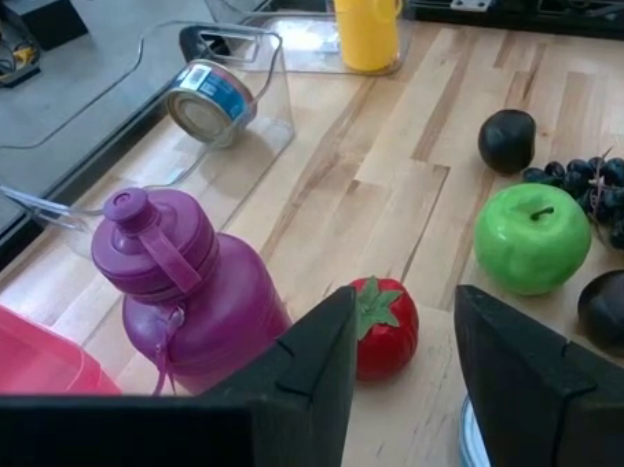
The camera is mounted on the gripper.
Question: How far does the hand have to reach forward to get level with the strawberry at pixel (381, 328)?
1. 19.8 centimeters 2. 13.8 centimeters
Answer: 2

